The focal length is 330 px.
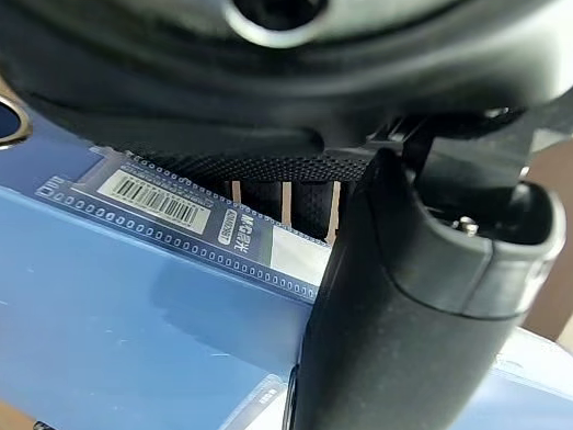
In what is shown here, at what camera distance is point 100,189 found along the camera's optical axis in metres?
0.10

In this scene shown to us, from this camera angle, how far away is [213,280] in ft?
0.30

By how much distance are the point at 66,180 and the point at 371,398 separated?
0.10 m

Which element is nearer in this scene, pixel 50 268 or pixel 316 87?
pixel 316 87

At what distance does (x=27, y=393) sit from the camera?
0.448ft

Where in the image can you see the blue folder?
(92,327)

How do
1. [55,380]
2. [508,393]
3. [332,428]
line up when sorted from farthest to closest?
1. [55,380]
2. [508,393]
3. [332,428]

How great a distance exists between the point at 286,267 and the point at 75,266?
0.193 feet

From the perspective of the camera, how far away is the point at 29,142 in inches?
4.00

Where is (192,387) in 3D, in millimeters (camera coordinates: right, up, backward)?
(-34, -62, -116)

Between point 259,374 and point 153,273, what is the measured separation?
4.6cm

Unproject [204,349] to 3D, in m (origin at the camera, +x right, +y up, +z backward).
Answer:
(-0.026, -0.043, -0.104)

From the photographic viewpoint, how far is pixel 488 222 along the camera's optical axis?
0.193ft

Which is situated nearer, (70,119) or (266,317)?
(70,119)

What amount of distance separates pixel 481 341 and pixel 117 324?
10.0cm

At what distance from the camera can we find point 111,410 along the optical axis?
0.14 m

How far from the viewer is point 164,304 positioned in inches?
3.81

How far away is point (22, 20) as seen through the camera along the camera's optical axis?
4.7cm
